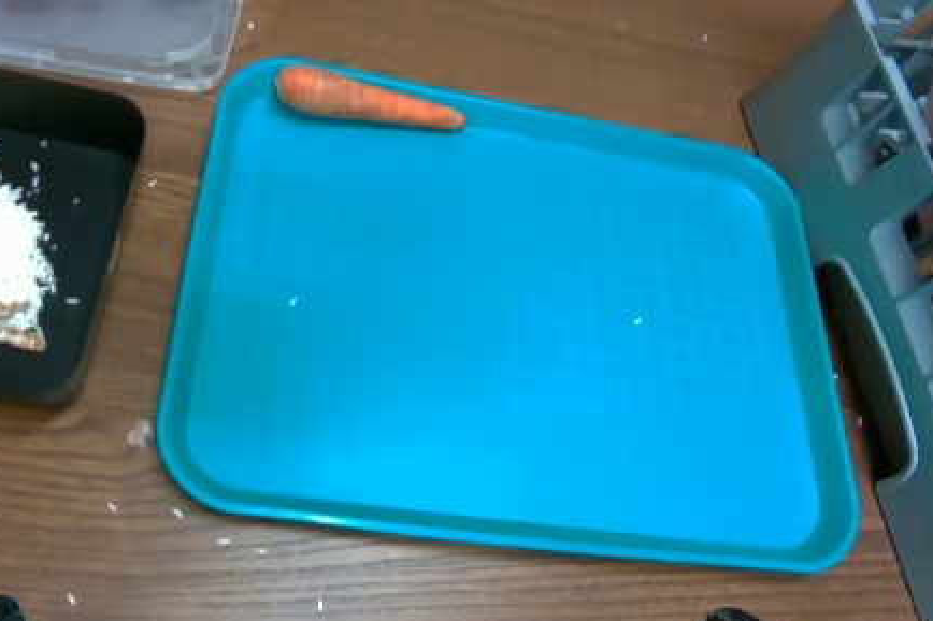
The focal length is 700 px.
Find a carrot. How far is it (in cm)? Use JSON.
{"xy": [327, 95], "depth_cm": 44.0}
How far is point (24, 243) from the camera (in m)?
0.388
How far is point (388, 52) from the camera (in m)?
0.499
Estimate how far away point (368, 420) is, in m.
0.393
